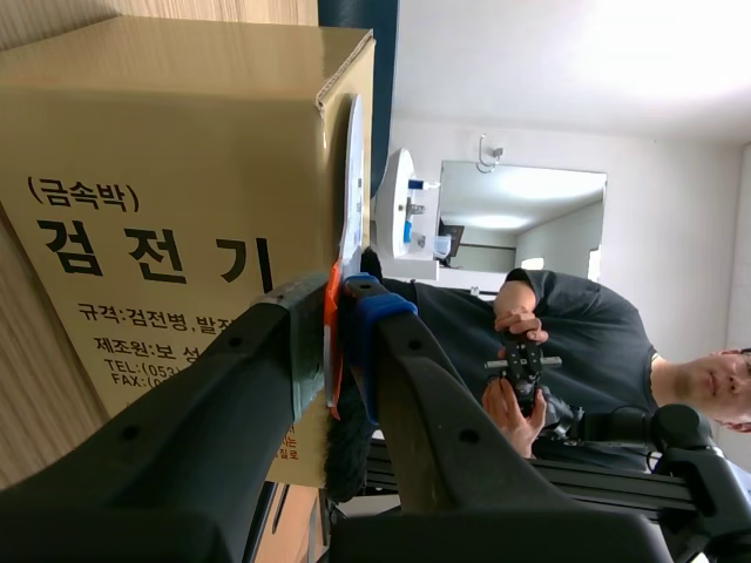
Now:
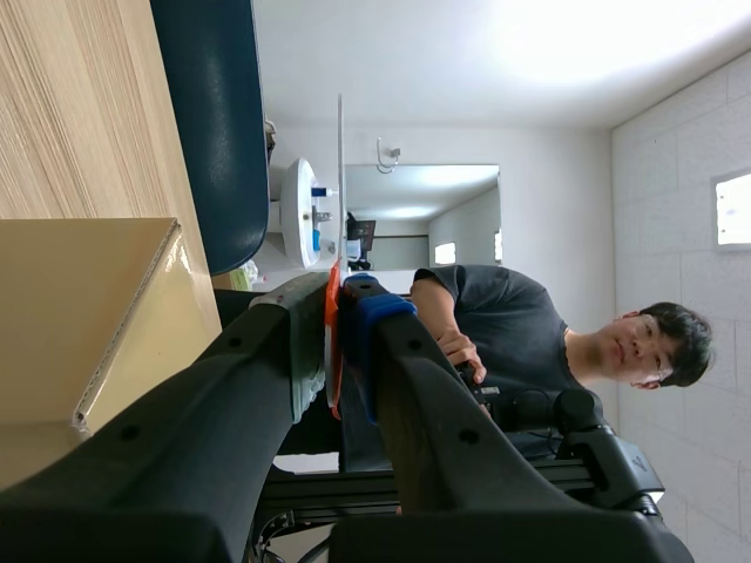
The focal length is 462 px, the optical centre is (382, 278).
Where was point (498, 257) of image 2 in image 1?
[592, 276]
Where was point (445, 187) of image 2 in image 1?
[542, 198]
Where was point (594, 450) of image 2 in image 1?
[700, 471]
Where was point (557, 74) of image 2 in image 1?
[689, 79]
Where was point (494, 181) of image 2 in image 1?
[599, 194]
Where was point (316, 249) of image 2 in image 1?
[406, 241]
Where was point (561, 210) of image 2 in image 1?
[672, 230]
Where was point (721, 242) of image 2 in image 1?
out of view
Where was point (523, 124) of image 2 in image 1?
[640, 135]
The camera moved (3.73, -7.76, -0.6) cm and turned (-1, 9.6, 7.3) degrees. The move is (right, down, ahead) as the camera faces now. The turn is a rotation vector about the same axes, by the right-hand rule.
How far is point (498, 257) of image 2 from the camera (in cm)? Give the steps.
Match in image 1: (592, 276)
Lens distortion: small
With the camera's turn undone = (592, 276) rotated by (1, -9.6, -7.3) degrees = (502, 248)
Disparity in y = 248 − 257 = -9 px, too small to triangulate
Depth by eye ≈ 266.2 cm
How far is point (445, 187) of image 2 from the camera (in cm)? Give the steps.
Match in image 1: (542, 198)
Lens distortion: small
With the camera's turn undone = (542, 198) rotated by (1, -9.6, -7.3) degrees = (449, 179)
Disparity in y = 179 − 187 = -8 px, too small to triangulate
Depth by eye ≈ 288.9 cm
